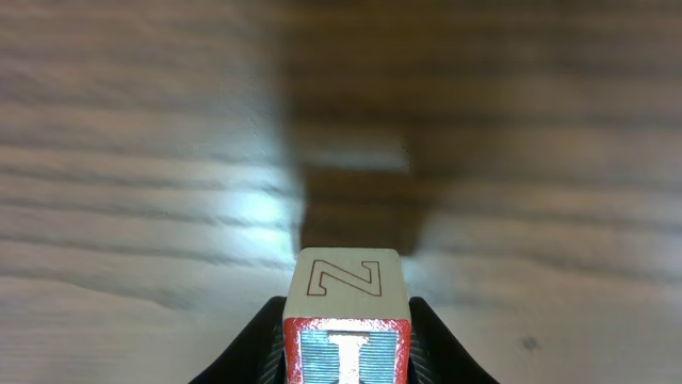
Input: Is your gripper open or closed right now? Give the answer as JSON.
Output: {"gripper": "closed on a block"}
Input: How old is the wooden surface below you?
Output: Can't tell from a photo.
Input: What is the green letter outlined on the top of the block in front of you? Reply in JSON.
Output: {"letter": "N or Z, depending on which way up it is read", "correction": "the letter's outline is dark reddish-brown, not green"}
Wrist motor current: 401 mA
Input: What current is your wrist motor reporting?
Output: My wrist motor is reporting 401 mA.
Input: Is the camera more than 2 inches away from the spot at pixel (246, 287)? (Y/N)
Output: Y
